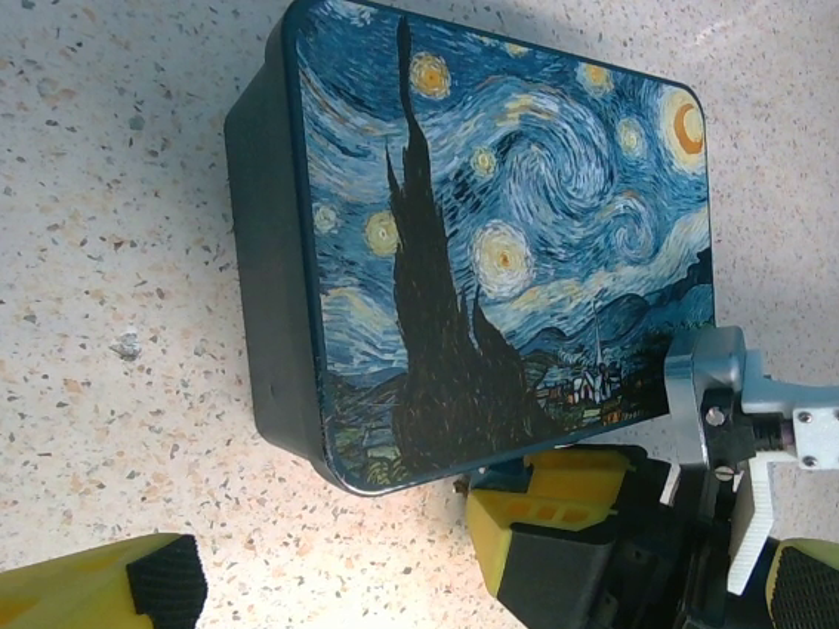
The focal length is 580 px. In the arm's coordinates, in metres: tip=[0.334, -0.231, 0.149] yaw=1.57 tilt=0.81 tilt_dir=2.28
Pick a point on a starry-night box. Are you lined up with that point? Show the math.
Starry-night box: at (471, 222)
Where the gripper would land if lowered vertically: (241, 456)
Gap right in the picture ≈ 0.043 m
Gap up in the picture ≈ 0.073 m
Picture right, in the arm's axes = (cos(yaw), sin(yaw)) = (cos(1.57), sin(1.57)) = (0.001, 1.000)
Picture up, in the arm's axes = (-sin(yaw), cos(yaw)) = (-1.000, 0.001)
Move = gap right × picture right + gap up × picture up = 0.043 × (0.001, 1.000) + 0.073 × (-1.000, 0.001) = (-0.073, 0.043) m
Goal = tip + move = (0.334, -0.231) + (-0.073, 0.043) = (0.261, -0.188) m
Length of the move = √((-0.073)² + 0.043²) = 0.085 m
Lined up (within 0.02 m)? 0.085 ≥ 0.02, so no
